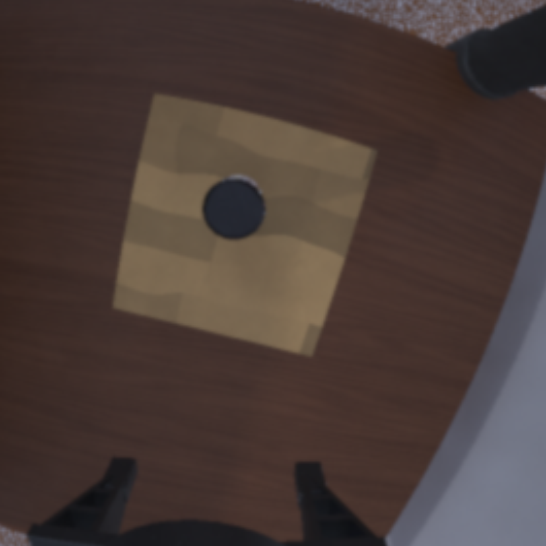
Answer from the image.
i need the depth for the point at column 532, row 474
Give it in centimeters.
Approx. 51.2 cm
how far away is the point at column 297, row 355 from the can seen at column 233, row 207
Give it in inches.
Approx. 9.8 in
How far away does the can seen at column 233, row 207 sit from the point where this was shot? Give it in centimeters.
Approx. 35.2 cm
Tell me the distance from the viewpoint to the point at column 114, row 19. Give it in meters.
Approx. 0.421 m
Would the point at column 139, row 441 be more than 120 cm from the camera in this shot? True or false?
False
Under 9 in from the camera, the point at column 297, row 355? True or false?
False
